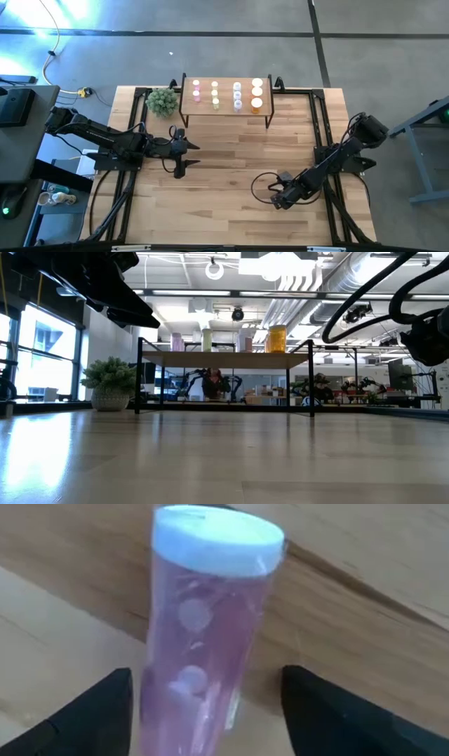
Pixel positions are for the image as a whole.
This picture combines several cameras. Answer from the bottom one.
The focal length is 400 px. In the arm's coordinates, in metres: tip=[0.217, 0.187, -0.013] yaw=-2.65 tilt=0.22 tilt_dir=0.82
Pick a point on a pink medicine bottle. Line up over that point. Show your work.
Pink medicine bottle: at (202, 640)
Where the gripper would land: (214, 682)
Error right in the picture ≈ -0.001 m
Error up in the picture ≈ 0.019 m
Picture right, in the arm's axes = (cos(yaw), sin(yaw)) = (cos(-2.65), sin(-2.65)) = (-0.882, -0.472)
Picture up, in the arm's axes = (-sin(yaw), cos(yaw)) = (0.472, -0.882)
Move = error right × picture right + error up × picture up = -0.001 × (-0.882, -0.472) + 0.019 × (0.472, -0.882) = (0.010, -0.016) m
Target = tip + move = (0.217, 0.187) + (0.010, -0.016) = (0.227, 0.171) m
Length of the move = √(0.010² + (-0.016)²) = 0.019 m
Lined up to begin with (within 0.02 m)? 0.019 < 0.02, so yes
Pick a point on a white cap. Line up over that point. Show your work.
White cap: at (215, 534)
Where the gripper would land: (214, 682)
Error right in the picture ≈ 0.000 m
Error up in the picture ≈ 0.043 m
Picture right, in the arm's axes = (cos(yaw), sin(yaw)) = (cos(-2.65), sin(-2.65)) = (-0.882, -0.472)
Picture up, in the arm's axes = (-sin(yaw), cos(yaw)) = (0.472, -0.882)
Move = error right × picture right + error up × picture up = 0.000 × (-0.882, -0.472) + 0.043 × (0.472, -0.882) = (0.020, -0.038) m
Target = tip + move = (0.217, 0.187) + (0.020, -0.038) = (0.237, 0.149) m
Length of the move = √(0.020² + (-0.038)²) = 0.043 m
Lined up to begin with (within 0.02 m)? 0.043 ≥ 0.02, so no
